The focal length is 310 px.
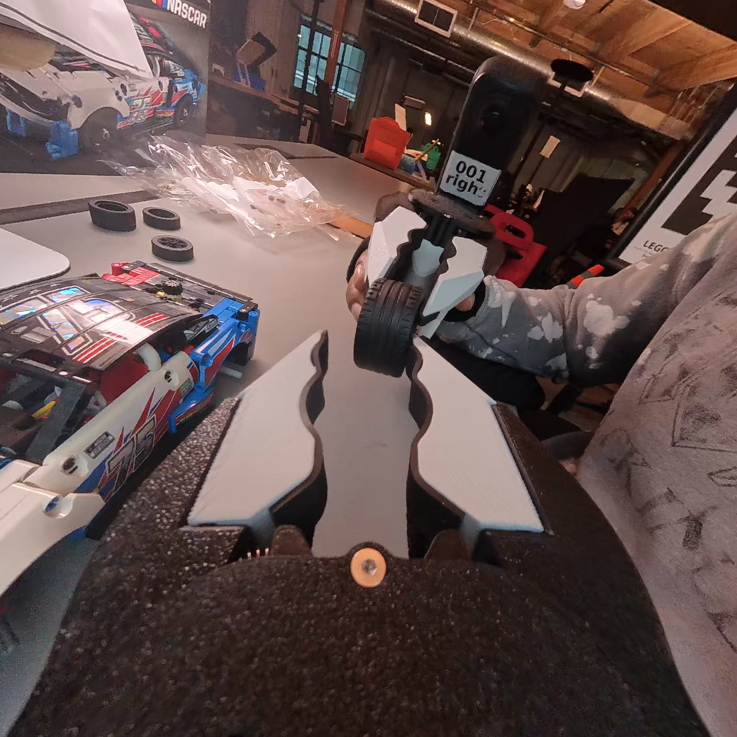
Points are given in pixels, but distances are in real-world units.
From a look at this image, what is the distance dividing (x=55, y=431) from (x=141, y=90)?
60.4 cm

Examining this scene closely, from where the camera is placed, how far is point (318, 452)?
0.254ft

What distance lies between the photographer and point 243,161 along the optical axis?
0.57 meters

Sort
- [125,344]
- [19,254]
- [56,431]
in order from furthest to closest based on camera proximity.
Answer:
1. [19,254]
2. [125,344]
3. [56,431]

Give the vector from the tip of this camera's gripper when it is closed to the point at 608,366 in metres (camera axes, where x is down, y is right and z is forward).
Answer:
(0.012, 0.256, 0.176)

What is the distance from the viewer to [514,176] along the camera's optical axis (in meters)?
3.47

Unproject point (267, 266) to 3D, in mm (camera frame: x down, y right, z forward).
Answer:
(-143, -142, 435)

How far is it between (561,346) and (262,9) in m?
5.95

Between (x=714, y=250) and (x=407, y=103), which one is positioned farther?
(x=407, y=103)

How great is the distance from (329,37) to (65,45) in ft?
22.03

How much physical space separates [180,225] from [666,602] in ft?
1.96

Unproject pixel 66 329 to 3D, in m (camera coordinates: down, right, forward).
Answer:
(-0.020, -0.149, 0.153)

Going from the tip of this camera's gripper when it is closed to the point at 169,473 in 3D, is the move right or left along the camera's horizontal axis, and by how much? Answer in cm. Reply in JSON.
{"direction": "left", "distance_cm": 4.6}

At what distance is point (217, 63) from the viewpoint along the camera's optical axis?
95.02 inches

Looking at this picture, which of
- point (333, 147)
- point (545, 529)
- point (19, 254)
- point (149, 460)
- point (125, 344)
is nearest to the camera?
point (545, 529)

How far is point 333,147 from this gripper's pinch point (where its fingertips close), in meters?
3.59

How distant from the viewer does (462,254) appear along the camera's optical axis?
0.624 feet

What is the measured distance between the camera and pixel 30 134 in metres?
0.40

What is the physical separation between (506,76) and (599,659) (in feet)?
0.85

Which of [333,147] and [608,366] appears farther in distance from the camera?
[333,147]

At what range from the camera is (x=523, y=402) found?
1.187 feet

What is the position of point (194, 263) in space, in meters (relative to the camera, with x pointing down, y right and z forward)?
(-0.127, -0.212, 0.377)

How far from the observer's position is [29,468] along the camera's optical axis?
0.12 metres

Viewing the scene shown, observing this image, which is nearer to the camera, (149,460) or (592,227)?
(149,460)

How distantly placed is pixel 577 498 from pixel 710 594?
0.571ft

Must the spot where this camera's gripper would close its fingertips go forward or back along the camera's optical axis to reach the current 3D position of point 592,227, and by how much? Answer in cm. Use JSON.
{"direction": "forward", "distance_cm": 87.5}

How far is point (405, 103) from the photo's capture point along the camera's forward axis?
3.95 metres
